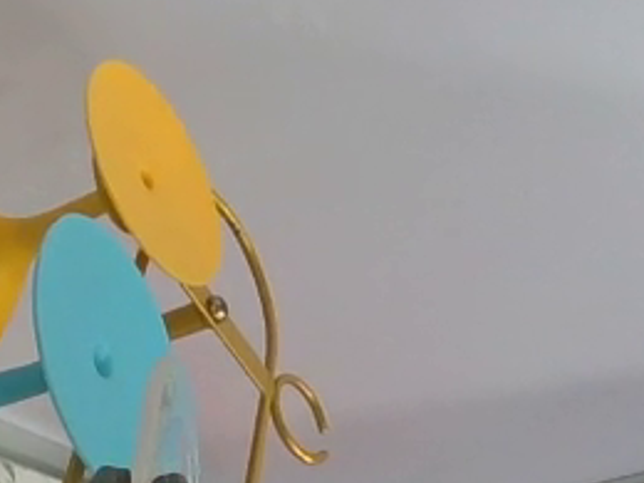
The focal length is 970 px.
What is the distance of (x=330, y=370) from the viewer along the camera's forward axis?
0.697 metres

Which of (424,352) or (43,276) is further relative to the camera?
(424,352)

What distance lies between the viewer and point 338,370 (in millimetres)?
699

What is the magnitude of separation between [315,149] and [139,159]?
18.7 cm

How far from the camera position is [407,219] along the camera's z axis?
21.34 inches

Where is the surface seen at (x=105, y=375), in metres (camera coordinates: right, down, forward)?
(-0.055, 0.034, 0.239)

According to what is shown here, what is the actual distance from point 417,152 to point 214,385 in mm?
274

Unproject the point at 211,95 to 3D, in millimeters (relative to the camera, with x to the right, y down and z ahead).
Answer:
(-49, -64, 435)

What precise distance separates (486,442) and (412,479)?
101 millimetres

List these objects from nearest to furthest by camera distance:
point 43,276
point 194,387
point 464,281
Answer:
point 43,276 < point 464,281 < point 194,387

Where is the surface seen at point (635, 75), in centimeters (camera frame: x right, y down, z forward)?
(13.8, -7.2, 47.5)

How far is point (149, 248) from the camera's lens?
28.5 centimetres

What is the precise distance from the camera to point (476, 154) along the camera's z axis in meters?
0.504

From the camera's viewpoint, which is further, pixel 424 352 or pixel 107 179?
pixel 424 352

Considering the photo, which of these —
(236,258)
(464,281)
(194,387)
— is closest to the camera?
(236,258)

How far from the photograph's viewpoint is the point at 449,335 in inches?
26.58

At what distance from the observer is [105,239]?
0.256 metres

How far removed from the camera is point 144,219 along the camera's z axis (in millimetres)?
288

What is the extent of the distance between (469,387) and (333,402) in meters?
0.104

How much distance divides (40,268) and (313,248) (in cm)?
34.2

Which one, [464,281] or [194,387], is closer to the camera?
[464,281]

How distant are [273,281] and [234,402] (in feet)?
0.585

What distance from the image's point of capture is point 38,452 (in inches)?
27.89
